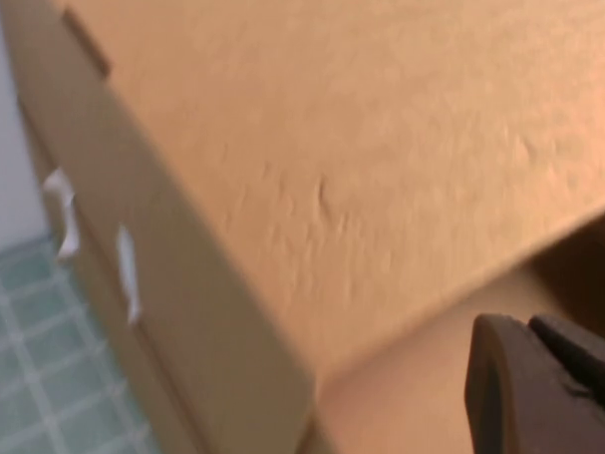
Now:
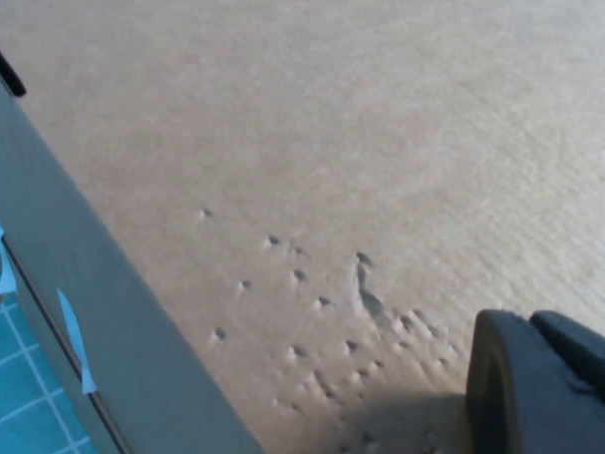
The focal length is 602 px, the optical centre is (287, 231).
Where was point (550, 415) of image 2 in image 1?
on the gripper
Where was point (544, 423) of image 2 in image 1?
on the gripper
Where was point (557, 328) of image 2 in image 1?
on the gripper
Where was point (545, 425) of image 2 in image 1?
on the gripper
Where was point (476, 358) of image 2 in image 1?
on the gripper
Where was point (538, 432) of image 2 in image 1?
on the gripper
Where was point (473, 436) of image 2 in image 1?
on the gripper
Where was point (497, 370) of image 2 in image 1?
on the gripper
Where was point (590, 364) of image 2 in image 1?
on the gripper
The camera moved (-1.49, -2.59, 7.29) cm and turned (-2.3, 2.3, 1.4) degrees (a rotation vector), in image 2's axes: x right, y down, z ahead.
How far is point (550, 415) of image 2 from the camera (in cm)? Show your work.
Match in image 1: it moves with the camera, so can't triangulate
Depth ≈ 8.0 cm
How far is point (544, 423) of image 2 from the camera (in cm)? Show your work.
Match in image 1: it moves with the camera, so can't triangulate
Depth ≈ 7.8 cm
